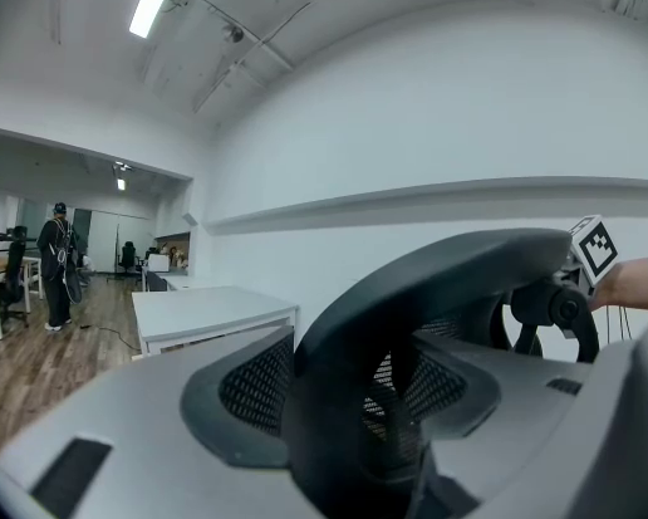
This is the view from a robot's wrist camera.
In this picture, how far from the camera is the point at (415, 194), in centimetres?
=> 91.4
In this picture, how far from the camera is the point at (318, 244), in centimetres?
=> 135.4
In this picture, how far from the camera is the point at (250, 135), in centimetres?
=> 175.3
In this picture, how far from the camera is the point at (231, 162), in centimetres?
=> 195.0
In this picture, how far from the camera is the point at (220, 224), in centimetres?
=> 219.7
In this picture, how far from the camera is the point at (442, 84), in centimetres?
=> 67.5
